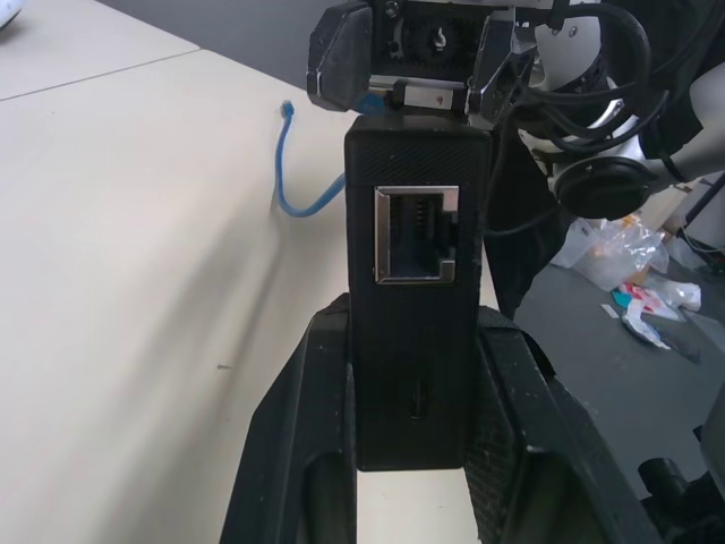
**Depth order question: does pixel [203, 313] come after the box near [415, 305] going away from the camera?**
yes

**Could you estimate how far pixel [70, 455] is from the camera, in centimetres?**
~15.3 cm

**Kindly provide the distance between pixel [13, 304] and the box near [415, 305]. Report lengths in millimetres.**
~194 mm

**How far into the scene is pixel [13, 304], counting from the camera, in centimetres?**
~18.8 cm

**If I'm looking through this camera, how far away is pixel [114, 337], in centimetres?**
~19.5 cm

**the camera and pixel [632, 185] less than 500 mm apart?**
yes

